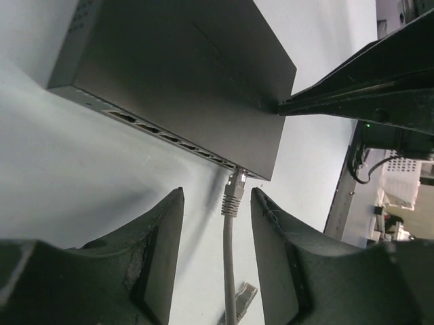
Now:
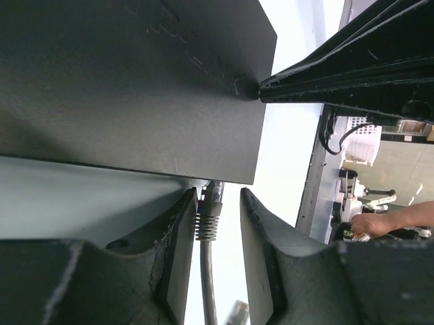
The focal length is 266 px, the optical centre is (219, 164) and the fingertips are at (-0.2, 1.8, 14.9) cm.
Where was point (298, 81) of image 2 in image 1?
[304, 98]
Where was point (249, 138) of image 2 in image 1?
[269, 141]
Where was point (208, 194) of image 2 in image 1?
[233, 180]
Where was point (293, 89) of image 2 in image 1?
[301, 104]
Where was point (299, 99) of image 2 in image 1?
[306, 112]
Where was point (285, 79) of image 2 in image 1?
[296, 97]
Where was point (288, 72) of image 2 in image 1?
[298, 93]
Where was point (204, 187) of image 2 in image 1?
[231, 175]
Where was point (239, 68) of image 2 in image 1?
[262, 89]
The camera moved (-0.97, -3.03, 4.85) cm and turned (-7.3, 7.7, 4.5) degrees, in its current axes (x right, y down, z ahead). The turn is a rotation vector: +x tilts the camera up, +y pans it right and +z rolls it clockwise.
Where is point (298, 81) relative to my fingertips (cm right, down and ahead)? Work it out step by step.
Match in image 1: (304, 98)
Lens distortion: small
With the camera's turn undone = (304, 98) rotated by (7.3, -7.7, -4.5) degrees = (262, 58)
Disparity in x = 262 - 298 = -36 px
Pixels from centre = 262 - 219 = 43 px
Depth = (focal length · move right - pixels from centre · move ahead) / disparity = (266 · (-0.97) - 43 · 4.85) / (-36) = (-258.02 - 208.55) / (-36) = -466.57 / (-36) = 13.0 cm
Right of the camera = (x - centre x) · depth / focal length = (298 - 219) · 13.0 / 266 = 3.9 cm
Down from the camera = (y - centre y) · depth / focal length = (81 - 164) · 13.0 / 266 = -4.1 cm
Offset = (right, down, depth) - fingertips = (3.9, -4.1, 13.0) - (-0.2, 1.8, 14.9) = (4.1, -5.9, -1.9) cm
Is that point where the fingertips would close? no
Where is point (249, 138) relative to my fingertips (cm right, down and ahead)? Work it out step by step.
Match in image 1: (269, 141)
Lens distortion: small
With the camera's turn undone = (269, 141) rotated by (7.3, -7.7, -4.5) degrees = (230, 104)
Disparity in y = 104 - 138 = -34 px
Pixels from centre = 104 - 164 = -60 px
Depth = (focal length · move down - pixels from centre · move ahead) / disparity = (266 · (-3.03) - (-60) · 4.85) / (-34) = (-805.98 - (-291)) / (-34) = -514.98 / (-34) = 15.1 cm
Right of the camera = (x - centre x) · depth / focal length = (249 - 219) · 15.1 / 266 = 1.7 cm
Down from the camera = (y - centre y) · depth / focal length = (138 - 164) · 15.1 / 266 = -1.5 cm
Offset = (right, down, depth) - fingertips = (1.7, -1.5, 15.1) - (-0.2, 1.8, 14.9) = (1.9, -3.3, 0.2) cm
Is that point where the fingertips would close? no
